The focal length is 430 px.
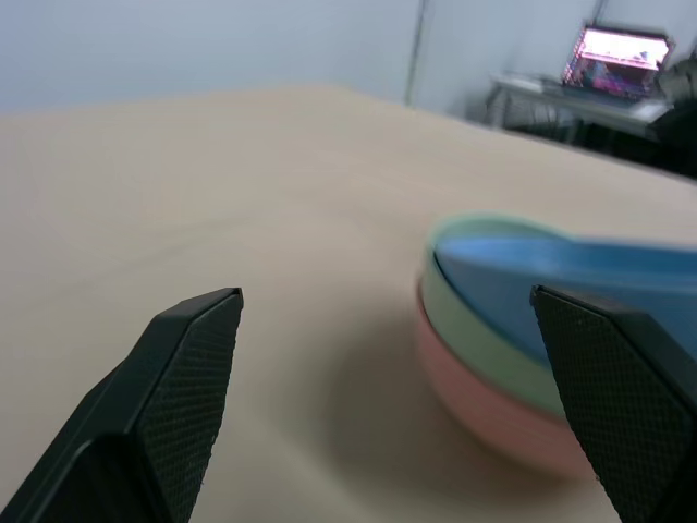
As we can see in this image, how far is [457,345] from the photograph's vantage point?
6.80 inches

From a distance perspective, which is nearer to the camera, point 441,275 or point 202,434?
point 202,434

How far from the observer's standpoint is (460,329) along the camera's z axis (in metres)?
0.170

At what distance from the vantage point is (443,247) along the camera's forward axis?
18.2 cm

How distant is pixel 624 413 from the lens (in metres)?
0.069

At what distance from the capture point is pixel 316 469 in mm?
183

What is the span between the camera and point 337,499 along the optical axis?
17.3 cm

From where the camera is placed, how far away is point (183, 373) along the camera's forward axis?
69 mm

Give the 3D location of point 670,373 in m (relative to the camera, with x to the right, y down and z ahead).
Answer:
(0.047, 0.016, 0.062)

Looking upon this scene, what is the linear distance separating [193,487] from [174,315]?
29 millimetres

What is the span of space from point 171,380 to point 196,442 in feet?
0.048

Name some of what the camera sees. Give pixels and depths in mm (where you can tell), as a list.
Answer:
- green bowl (479, 338): 160 mm
- laptop (614, 56)
- pink bowl (490, 408)

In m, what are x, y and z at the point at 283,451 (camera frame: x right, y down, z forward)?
(-0.029, 0.083, 0.189)

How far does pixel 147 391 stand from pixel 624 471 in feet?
0.249

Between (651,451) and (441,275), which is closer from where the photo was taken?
(651,451)

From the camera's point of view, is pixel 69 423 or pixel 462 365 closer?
pixel 69 423

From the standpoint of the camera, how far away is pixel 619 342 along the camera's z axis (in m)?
0.071

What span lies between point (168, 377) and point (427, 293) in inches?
5.60
